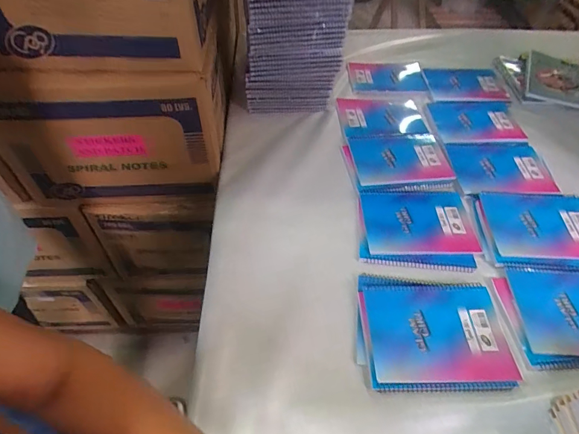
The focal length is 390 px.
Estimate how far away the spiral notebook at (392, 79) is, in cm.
105.6
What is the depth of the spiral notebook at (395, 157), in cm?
83.3
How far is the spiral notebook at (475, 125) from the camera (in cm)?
92.8
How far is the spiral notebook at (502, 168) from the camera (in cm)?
81.8
